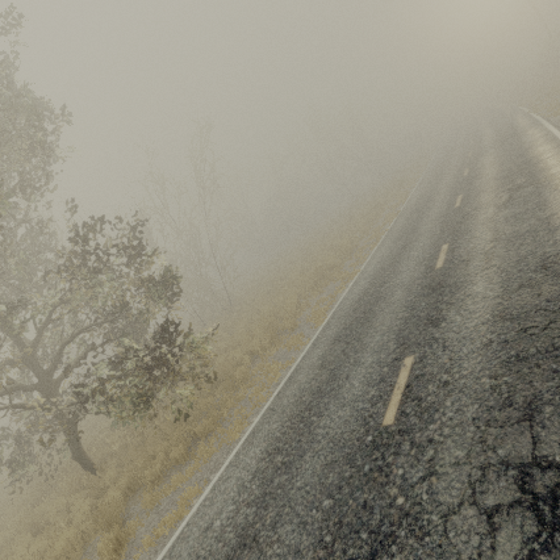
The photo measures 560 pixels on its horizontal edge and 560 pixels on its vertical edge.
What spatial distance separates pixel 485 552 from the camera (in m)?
3.96

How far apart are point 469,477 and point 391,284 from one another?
25.5 ft

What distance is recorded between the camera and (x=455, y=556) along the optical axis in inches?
160

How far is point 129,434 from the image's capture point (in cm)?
1429

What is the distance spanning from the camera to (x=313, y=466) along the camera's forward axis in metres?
6.47

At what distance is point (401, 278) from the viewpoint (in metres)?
12.2

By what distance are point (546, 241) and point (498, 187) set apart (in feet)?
22.1

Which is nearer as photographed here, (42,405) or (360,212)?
(42,405)

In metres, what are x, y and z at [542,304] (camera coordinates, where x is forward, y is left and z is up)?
(7.00, -3.93, -0.34)

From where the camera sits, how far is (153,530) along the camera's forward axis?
26.3ft

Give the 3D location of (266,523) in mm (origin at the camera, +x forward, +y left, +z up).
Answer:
(5889, 230, -3241)

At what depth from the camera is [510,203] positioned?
12628 millimetres

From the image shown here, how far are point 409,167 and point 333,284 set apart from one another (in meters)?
29.4

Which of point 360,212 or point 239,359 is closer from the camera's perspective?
point 239,359

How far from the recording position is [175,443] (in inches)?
411

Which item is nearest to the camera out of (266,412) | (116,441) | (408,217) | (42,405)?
(266,412)

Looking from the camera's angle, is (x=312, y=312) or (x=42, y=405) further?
(x=312, y=312)

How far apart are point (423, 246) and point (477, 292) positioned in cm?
537

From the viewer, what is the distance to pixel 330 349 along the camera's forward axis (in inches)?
414

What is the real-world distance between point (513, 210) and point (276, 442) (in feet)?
28.8

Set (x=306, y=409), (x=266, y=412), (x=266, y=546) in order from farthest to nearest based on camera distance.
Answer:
(x=266, y=412) → (x=306, y=409) → (x=266, y=546)

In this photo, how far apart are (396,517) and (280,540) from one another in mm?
1545
